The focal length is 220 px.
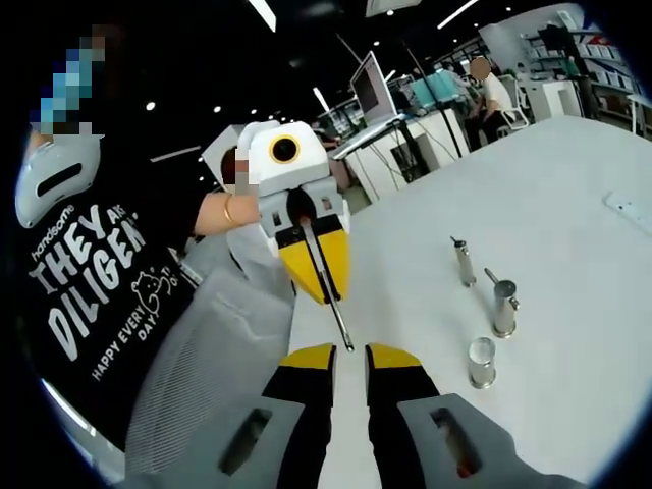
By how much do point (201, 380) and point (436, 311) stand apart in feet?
1.054

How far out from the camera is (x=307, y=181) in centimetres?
20.4

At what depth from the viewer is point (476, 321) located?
0.613 feet

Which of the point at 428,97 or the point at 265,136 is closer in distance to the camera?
the point at 265,136

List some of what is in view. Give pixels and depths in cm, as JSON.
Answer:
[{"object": "cotter pin", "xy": [330, 295], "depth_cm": 12.6}, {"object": "bare pin", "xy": [481, 361], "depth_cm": 10.5}]

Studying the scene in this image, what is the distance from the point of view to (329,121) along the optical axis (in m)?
4.378

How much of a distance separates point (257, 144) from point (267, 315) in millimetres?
289

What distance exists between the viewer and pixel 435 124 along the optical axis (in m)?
1.635

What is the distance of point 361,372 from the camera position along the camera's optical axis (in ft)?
0.711

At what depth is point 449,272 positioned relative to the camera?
26.2cm

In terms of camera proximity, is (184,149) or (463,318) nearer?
(463,318)

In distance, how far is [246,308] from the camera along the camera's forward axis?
13.50 inches

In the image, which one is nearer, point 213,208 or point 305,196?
point 305,196

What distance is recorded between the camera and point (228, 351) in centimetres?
27.0

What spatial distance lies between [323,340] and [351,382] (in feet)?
0.286

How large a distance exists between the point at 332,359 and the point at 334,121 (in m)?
5.232

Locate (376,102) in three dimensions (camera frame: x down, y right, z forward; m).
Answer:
(-0.526, 0.131, 0.640)

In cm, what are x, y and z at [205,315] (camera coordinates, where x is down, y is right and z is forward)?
(10.6, -21.5, 28.5)
